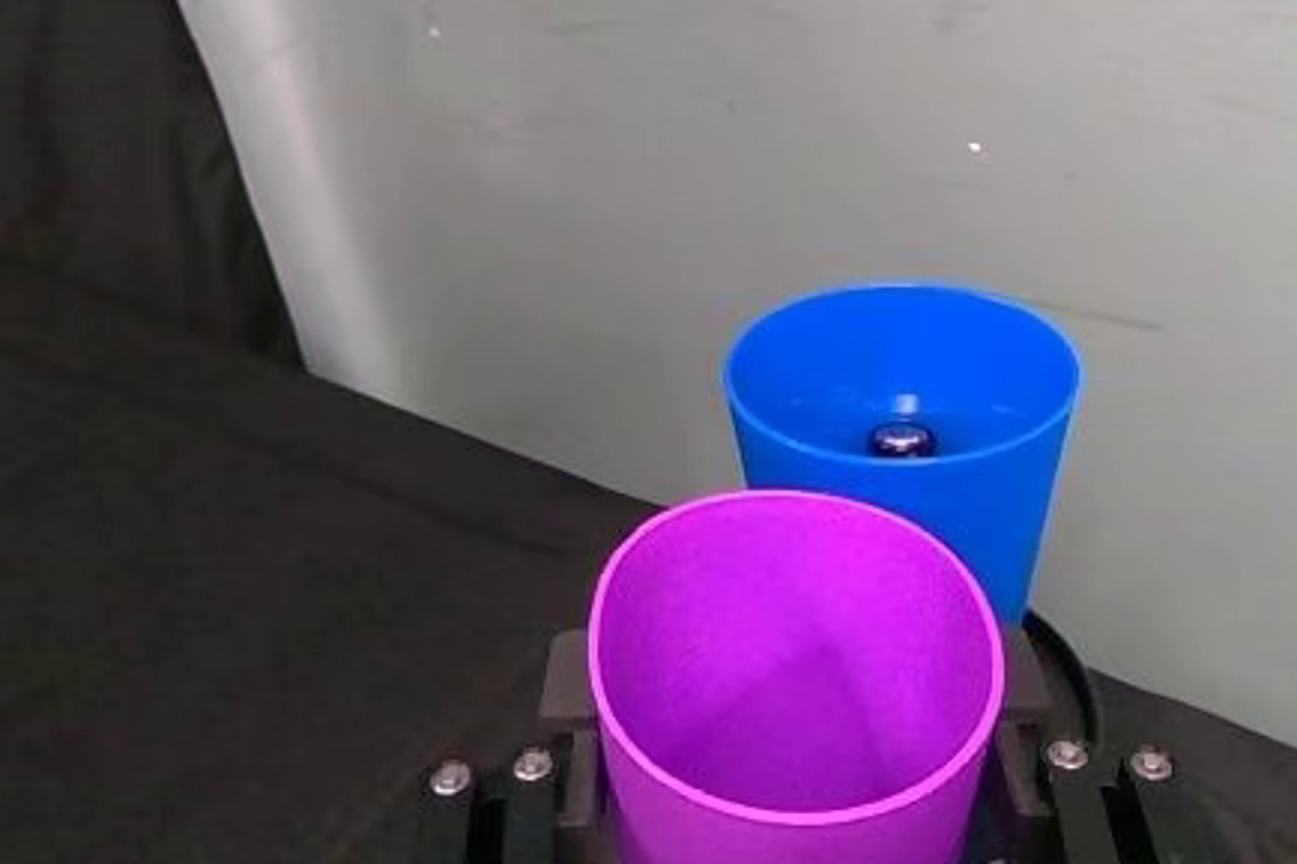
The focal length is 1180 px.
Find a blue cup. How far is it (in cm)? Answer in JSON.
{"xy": [915, 399], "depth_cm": 25.1}
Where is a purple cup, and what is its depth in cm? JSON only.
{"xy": [796, 662], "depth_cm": 16.4}
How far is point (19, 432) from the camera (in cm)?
55.1
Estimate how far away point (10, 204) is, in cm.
84.3
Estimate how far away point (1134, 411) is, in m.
0.68
